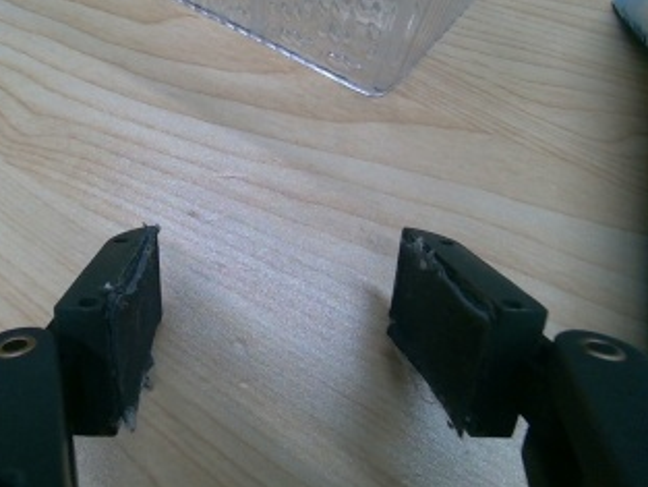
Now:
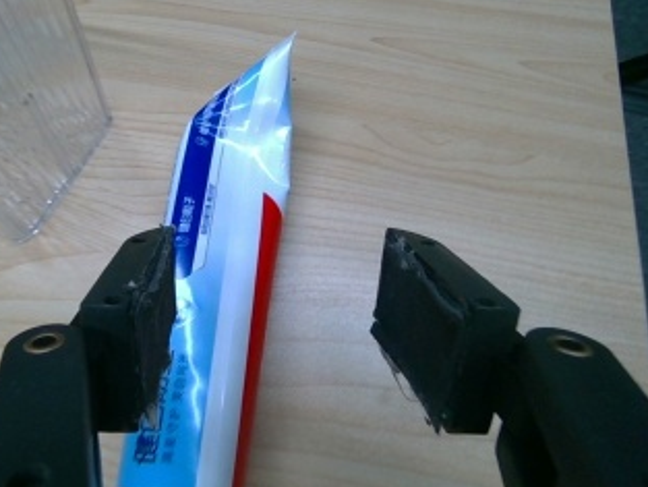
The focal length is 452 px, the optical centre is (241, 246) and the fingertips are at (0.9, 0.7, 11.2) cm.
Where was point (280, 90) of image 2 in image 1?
out of view
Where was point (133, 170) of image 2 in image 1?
[516, 52]
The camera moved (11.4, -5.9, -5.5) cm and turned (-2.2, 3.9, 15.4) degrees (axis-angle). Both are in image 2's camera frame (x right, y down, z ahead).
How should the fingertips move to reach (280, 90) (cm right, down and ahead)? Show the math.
In image 1: out of view, so can't triangulate
Estimated depth ≈ 18.5 cm
Right of the camera = (x − centre x) × depth / focal length = (280 − 241) × 18.5 / 452 = 1.6 cm
Down from the camera = (y − centre y) × depth / focal length = (90 − 246) × 18.5 / 452 = -6.4 cm
Offset = (right, down, depth) − fingertips = (1.6, -6.4, 18.5) − (0.9, 0.7, 11.2) = (0.7, -7.1, 7.3) cm
Between the fingers? no
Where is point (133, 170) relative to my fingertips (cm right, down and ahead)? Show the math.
In image 1: (516, 52)
Lens distortion: small
Without the rotation = (516, 52) rotated by (2.2, -3.9, -15.4) degrees = (419, -23)
Shift in x = 419 − 133 = 286 px
Pixels from centre = 419 − 241 = 178 px
Depth = (focal length × move right − pixels from centre × move ahead) / shift = (452 × 11.4 − 178 × (-5.5)) / 286 = (5152.8 − (-979)) / 286 = 6131.8 / 286 = 21.4 cm
Right of the camera = (x − centre x) × depth / focal length = (133 − 241) × 21.4 / 452 = -5.1 cm
Down from the camera = (y − centre y) × depth / focal length = (170 − 246) × 21.4 / 452 = -3.6 cm
Offset = (right, down, depth) − fingertips = (-5.1, -3.6, 21.4) − (0.9, 0.7, 11.2) = (-6.0, -4.3, 10.2) cm
Between the fingers? no
